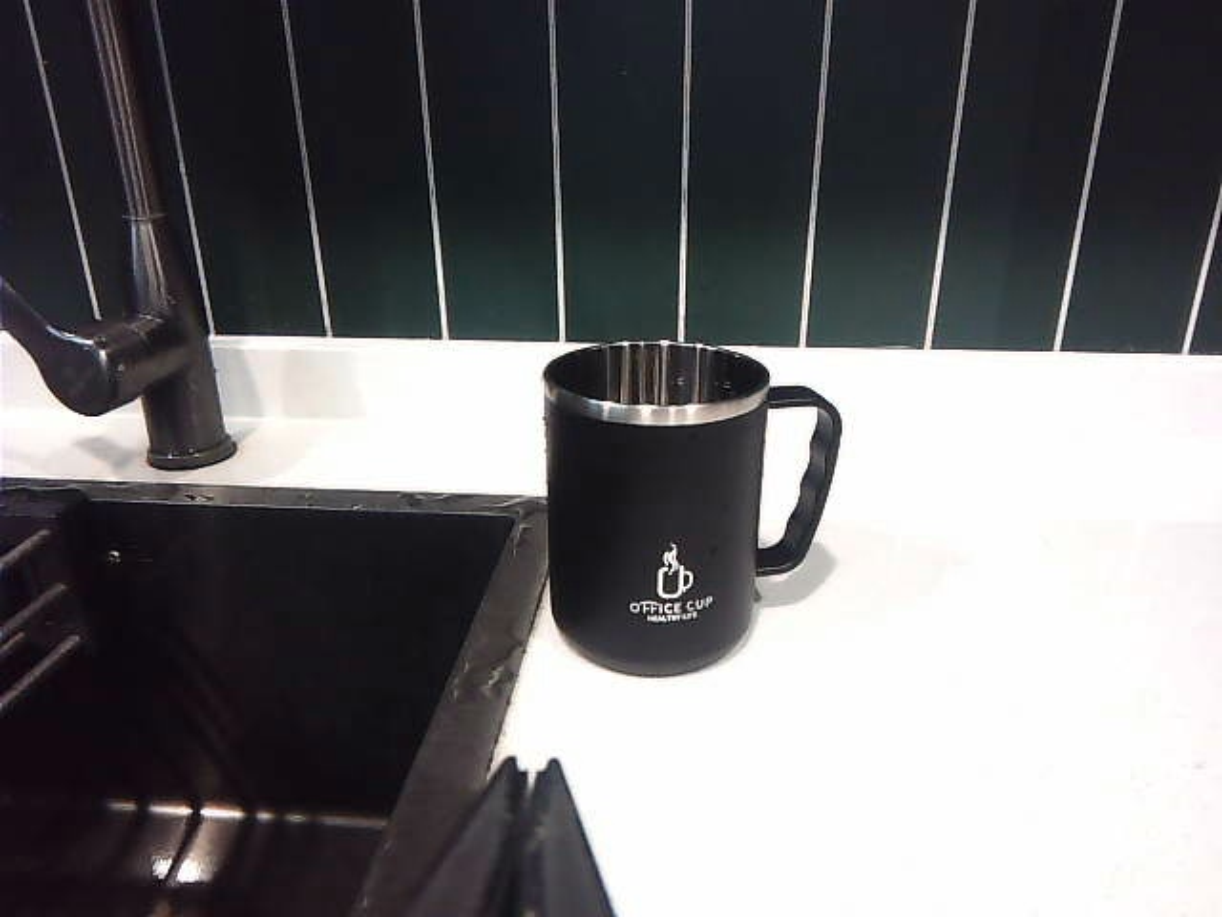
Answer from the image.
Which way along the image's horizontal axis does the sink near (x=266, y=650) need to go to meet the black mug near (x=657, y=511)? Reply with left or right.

right

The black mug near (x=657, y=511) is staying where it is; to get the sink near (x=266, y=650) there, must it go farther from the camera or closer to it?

closer

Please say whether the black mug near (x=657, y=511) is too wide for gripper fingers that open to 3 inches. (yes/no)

yes

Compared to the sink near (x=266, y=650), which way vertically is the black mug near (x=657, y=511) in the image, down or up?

up

